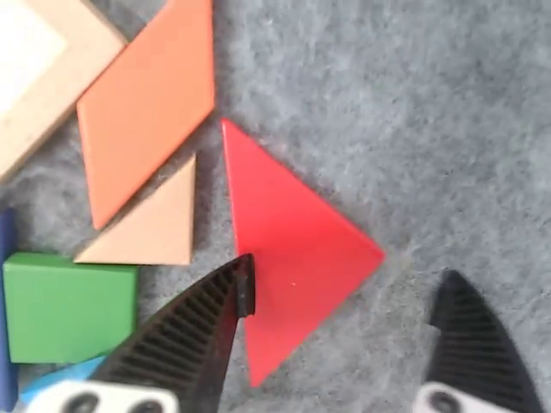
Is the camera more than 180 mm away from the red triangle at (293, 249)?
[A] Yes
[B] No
[B] No
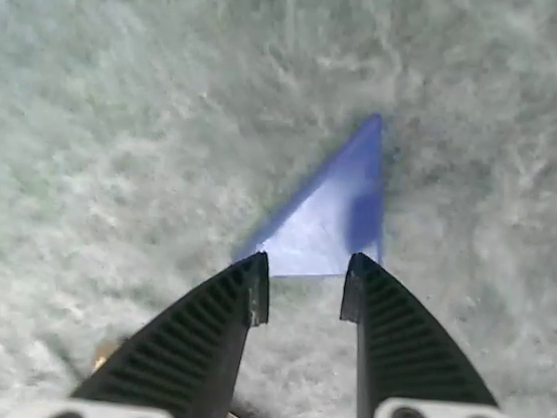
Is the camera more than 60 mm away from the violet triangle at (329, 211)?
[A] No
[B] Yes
[B] Yes
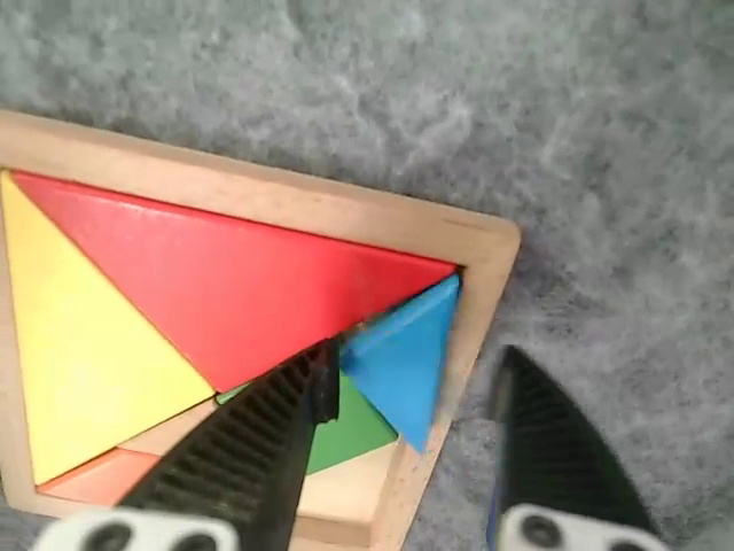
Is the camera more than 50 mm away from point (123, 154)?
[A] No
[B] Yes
[B] Yes
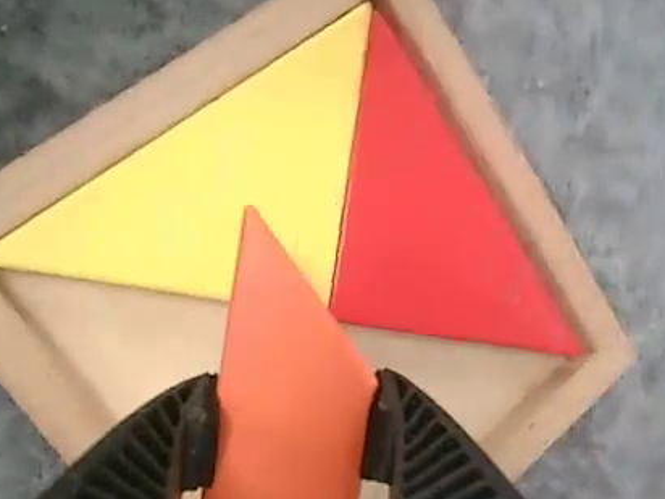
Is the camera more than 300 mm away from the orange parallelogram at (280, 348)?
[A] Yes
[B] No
[B] No
